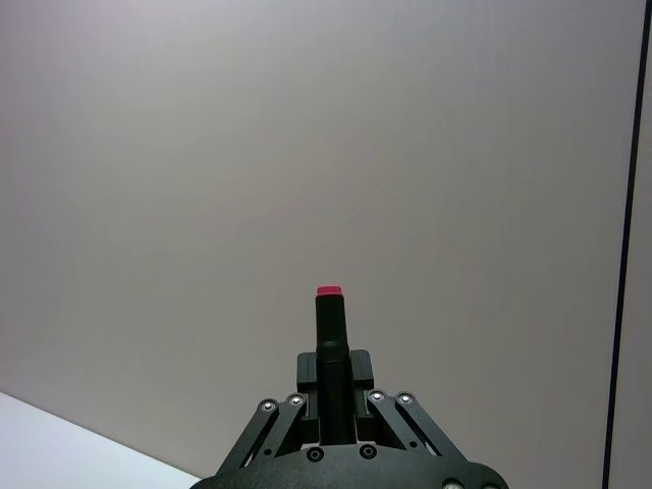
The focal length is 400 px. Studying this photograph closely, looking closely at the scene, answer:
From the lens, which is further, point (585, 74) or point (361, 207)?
point (361, 207)

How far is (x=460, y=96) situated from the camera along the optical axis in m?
0.346

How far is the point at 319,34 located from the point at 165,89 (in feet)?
0.735

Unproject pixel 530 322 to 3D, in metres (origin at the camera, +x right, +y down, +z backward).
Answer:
(0.169, 0.064, -0.328)

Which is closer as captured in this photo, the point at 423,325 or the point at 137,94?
the point at 423,325

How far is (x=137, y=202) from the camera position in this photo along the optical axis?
54.0cm

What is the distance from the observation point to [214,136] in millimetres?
475

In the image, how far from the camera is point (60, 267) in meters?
0.626

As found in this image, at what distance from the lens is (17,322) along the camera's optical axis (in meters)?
0.689

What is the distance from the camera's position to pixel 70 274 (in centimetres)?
61.3

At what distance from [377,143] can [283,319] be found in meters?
0.210

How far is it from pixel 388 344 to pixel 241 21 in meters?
0.388

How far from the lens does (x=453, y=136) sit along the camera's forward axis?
0.350 m

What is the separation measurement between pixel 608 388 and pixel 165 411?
49.7 cm

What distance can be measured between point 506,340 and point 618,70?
0.732 ft

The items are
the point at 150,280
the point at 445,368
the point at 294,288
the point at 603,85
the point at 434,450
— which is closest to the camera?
the point at 434,450

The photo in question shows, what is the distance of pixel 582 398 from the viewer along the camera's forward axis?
31.2 centimetres

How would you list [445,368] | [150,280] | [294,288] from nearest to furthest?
[445,368], [294,288], [150,280]

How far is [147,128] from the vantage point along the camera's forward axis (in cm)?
52.8

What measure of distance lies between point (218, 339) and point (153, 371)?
0.128 meters

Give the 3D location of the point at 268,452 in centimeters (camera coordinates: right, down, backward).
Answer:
(-1.6, 6.0, -11.5)

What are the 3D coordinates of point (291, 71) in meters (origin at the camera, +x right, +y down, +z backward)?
(-0.035, -0.184, -0.424)

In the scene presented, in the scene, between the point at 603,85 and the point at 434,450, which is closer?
the point at 434,450
